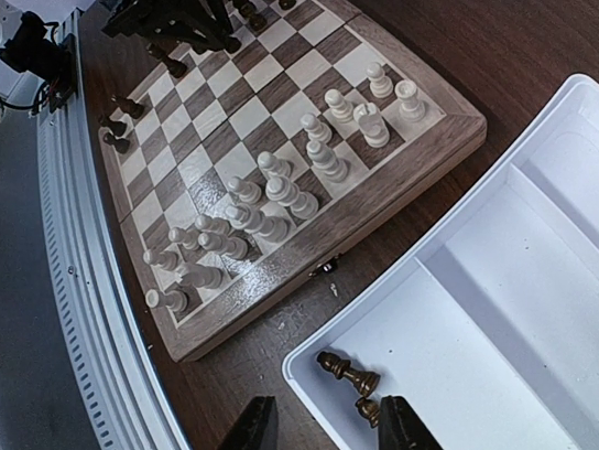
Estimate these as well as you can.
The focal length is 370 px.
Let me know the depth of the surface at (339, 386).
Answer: Estimated at 229 mm.
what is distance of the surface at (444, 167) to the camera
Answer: 229 mm from the camera.
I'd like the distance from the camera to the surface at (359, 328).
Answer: About 238 mm from the camera.
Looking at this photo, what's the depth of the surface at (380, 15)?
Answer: About 293 mm from the camera.
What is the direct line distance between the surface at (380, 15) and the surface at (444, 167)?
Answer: About 164 mm apart.
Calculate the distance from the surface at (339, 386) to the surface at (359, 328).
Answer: It comes to 41 mm.
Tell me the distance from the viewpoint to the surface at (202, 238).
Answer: It's roughly 230 mm from the lens.
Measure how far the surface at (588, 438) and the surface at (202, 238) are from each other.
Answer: 280 mm
